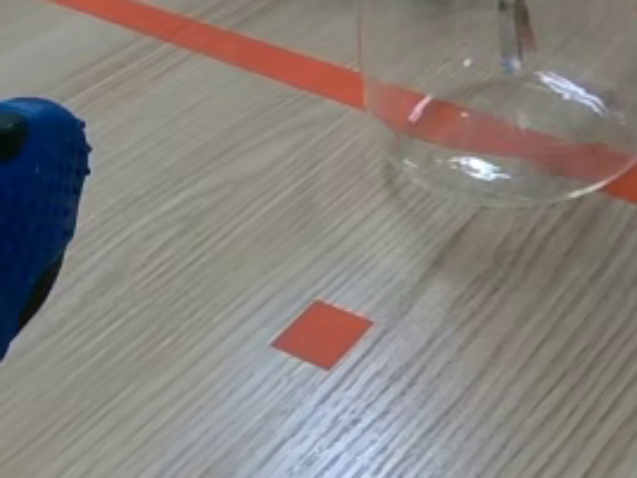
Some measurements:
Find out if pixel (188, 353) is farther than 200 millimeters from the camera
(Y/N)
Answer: Y
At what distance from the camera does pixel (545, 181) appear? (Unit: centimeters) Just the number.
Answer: 26.4
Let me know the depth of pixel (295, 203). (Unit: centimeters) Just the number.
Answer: 30.7
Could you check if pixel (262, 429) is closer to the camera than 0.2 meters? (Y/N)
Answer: N
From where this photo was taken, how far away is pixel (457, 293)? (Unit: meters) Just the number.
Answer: 0.264
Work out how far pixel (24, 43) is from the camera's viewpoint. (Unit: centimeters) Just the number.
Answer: 43.1
